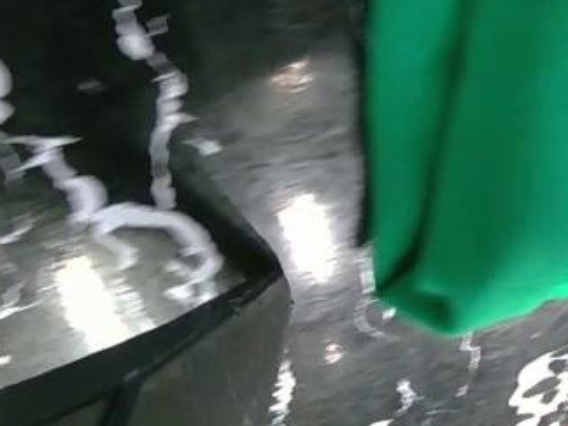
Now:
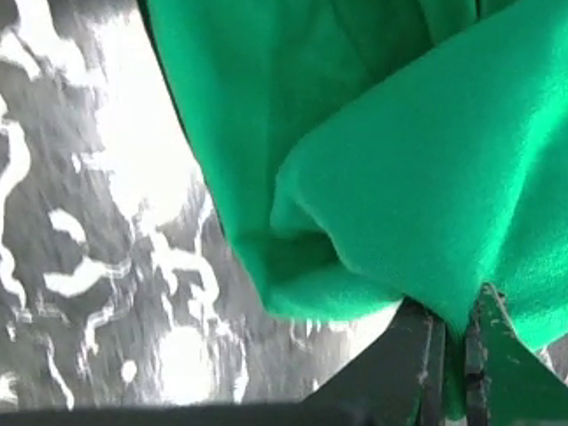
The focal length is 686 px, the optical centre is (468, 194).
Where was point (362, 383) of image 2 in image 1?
on the gripper
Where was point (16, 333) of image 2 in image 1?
out of view
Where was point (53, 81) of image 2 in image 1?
out of view
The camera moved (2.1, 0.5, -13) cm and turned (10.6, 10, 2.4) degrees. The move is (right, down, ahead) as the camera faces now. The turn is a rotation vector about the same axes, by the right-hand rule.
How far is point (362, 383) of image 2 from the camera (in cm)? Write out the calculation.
In image 1: it moves with the camera, so can't triangulate
Depth by eye ≈ 8.6 cm
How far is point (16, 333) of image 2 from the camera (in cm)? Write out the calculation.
In image 1: out of view, so can't triangulate
Depth by eye ≈ 21.8 cm
